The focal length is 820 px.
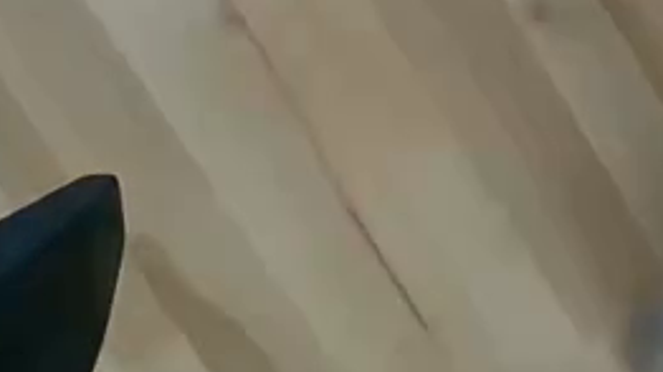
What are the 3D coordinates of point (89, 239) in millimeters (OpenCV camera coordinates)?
(-28, 6, 96)

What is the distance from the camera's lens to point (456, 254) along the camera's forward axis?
0.335 metres

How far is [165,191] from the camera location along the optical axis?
0.324m

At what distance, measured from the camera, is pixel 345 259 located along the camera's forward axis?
0.334 m

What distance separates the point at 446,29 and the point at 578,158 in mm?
75

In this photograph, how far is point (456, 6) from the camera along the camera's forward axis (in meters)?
0.311

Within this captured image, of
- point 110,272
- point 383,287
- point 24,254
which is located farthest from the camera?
point 383,287

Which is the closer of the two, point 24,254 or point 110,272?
point 24,254

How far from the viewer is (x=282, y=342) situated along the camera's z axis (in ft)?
1.119

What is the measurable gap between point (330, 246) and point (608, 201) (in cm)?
11.3

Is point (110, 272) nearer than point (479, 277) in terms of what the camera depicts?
Yes

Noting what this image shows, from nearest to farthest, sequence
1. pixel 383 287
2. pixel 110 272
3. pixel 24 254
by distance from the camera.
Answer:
pixel 24 254, pixel 110 272, pixel 383 287

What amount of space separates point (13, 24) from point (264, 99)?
9.9 centimetres

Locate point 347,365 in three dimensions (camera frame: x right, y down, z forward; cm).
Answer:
(0.7, 7.2, 34.5)

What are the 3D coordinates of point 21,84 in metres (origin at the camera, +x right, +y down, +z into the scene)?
(-0.118, -0.039, 0.311)

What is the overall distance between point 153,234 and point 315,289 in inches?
2.67

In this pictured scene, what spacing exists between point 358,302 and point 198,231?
0.070 metres

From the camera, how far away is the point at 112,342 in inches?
13.31

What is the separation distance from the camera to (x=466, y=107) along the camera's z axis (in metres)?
0.321

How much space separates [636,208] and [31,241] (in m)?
0.292

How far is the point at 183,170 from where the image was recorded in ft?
1.056

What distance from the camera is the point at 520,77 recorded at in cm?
31.9
